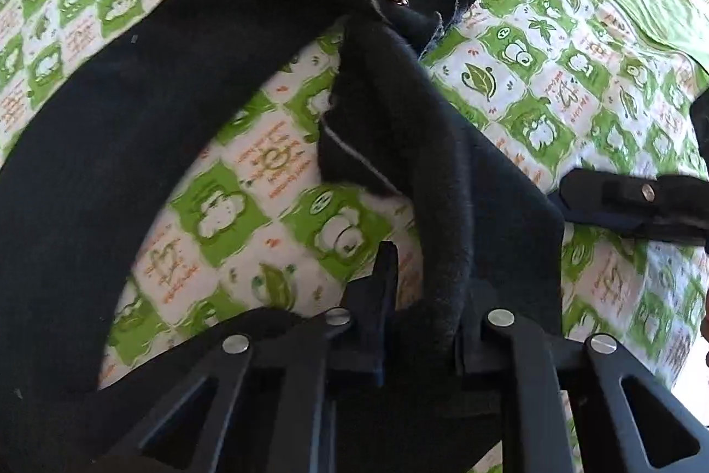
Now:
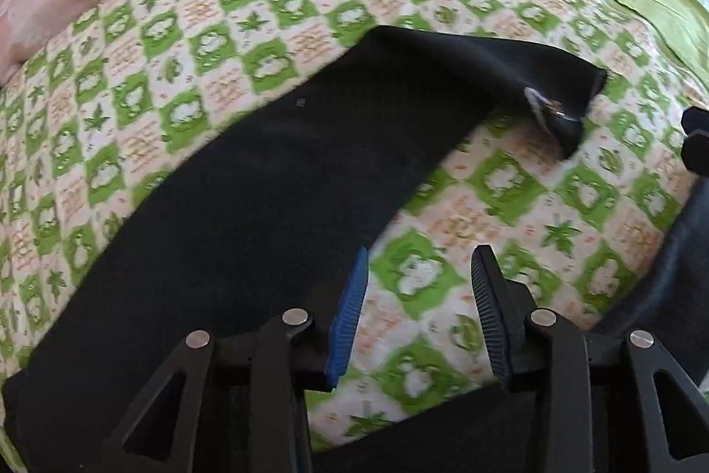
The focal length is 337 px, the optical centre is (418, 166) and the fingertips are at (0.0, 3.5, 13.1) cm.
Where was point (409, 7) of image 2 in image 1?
out of view
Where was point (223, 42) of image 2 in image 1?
out of view
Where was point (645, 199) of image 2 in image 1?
[526, 127]
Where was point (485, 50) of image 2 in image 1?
out of view
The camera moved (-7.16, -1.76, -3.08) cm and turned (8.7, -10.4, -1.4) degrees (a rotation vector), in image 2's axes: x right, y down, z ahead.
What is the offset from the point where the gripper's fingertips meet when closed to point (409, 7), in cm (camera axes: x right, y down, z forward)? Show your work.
Same point in image 1: out of view, so can't triangulate
Depth ≈ 28.7 cm
Right of the camera ≈ -0.9 cm
Down from the camera ≈ -14.6 cm
Offset = (right, down, depth) − fingertips = (-0.9, -14.6, 28.7) − (0.0, 3.5, 13.1) = (-0.9, -18.1, 15.6) cm
Between the fingers? no
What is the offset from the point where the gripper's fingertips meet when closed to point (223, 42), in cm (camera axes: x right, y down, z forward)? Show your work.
Same point in image 1: out of view, so can't triangulate
Depth ≈ 23.6 cm
Right of the camera ≈ -16.4 cm
Down from the camera ≈ -10.4 cm
Offset = (right, down, depth) − fingertips = (-16.4, -10.4, 23.6) − (0.0, 3.5, 13.1) = (-16.4, -13.9, 10.5) cm
Between the fingers? no
